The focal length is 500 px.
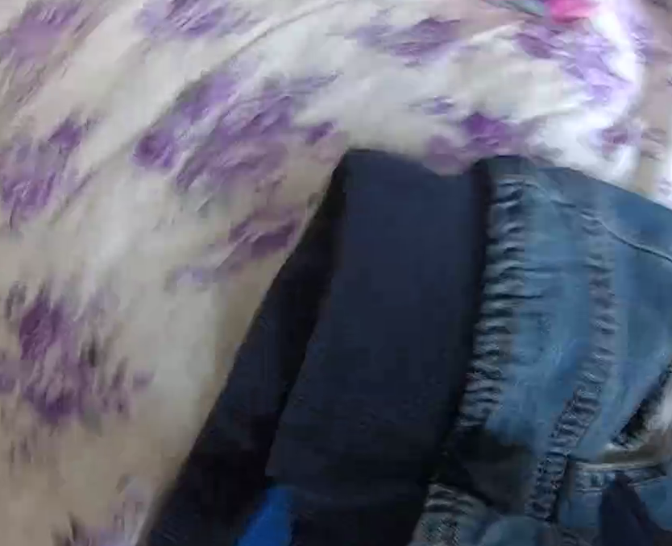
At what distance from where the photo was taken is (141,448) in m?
0.123

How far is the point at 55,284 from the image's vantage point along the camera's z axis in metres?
0.148

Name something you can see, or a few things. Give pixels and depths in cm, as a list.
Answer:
- bedspread [45, 219]: 15.9 cm

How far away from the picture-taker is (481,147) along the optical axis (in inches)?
6.86

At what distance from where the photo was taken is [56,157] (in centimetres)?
17.2

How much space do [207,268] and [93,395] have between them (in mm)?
51

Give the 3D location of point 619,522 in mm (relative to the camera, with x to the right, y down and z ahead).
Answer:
(60, 53, 84)

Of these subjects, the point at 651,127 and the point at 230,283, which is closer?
the point at 230,283

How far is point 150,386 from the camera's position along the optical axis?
13.2 centimetres

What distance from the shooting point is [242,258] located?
0.151 metres

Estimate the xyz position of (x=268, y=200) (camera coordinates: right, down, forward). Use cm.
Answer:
(-2.2, -2.4, 16.2)

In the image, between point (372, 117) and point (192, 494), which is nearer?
point (192, 494)

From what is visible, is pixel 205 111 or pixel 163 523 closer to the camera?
pixel 163 523

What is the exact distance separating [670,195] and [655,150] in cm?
2.7

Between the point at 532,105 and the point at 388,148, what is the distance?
69 millimetres

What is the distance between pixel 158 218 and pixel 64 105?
3.39 inches

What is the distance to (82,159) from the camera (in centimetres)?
17.1

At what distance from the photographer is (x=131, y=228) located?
6.24 inches
